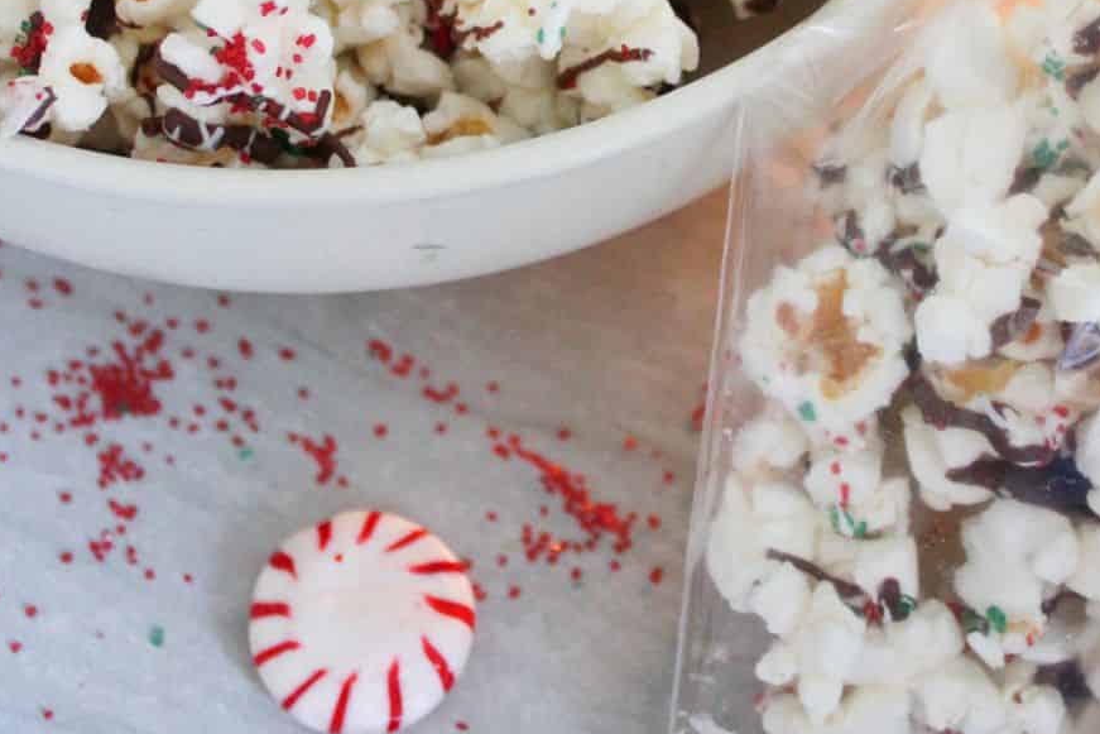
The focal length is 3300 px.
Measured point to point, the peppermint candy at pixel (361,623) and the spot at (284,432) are 28 mm apart.
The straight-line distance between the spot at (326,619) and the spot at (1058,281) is 89 mm.
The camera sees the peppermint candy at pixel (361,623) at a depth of 356 mm.
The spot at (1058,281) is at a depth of 332 mm.
